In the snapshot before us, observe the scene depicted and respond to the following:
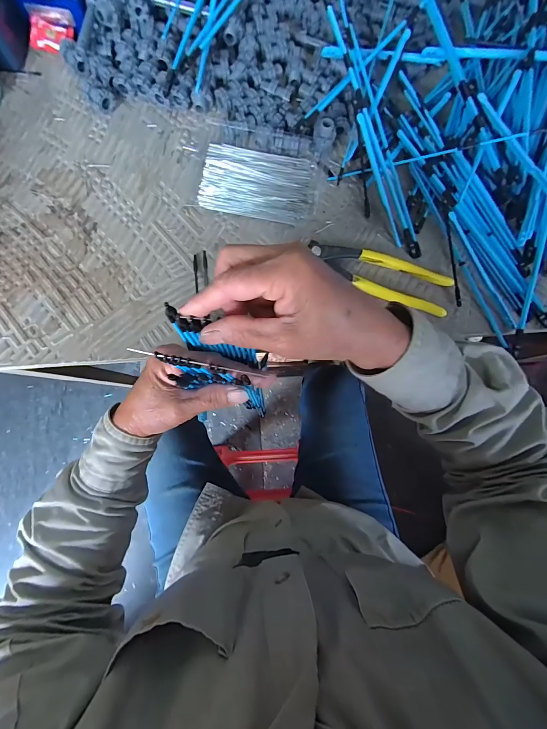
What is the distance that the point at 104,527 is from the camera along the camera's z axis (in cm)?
27.8

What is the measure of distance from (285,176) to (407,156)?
13.8 centimetres

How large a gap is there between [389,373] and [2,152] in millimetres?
471

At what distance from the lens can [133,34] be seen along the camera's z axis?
0.36m

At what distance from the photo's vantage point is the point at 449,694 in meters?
0.17

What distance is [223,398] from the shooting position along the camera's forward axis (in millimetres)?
258

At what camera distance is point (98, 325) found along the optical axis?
1.103 ft

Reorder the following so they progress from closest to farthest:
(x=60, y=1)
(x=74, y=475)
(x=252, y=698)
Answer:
(x=252, y=698), (x=74, y=475), (x=60, y=1)

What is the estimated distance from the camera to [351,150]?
35.8 centimetres

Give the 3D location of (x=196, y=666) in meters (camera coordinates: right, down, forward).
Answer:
(-0.047, 0.182, 0.197)

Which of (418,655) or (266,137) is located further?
(266,137)

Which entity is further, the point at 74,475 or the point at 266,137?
the point at 266,137

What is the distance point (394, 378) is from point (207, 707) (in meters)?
0.21

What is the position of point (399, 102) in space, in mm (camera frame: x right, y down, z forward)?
(150, -315, 389)

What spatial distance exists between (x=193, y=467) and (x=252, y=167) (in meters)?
0.42

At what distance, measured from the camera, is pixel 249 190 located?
1.202 ft

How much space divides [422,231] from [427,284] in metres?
0.06

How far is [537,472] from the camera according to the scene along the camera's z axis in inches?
9.77

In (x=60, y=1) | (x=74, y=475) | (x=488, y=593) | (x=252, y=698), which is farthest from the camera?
(x=60, y=1)

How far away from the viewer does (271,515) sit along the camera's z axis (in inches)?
16.99

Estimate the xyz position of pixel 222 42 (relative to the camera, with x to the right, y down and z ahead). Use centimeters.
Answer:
(-5.9, -37.1, 36.7)

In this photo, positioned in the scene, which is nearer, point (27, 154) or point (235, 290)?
point (235, 290)

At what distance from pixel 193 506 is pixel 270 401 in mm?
602
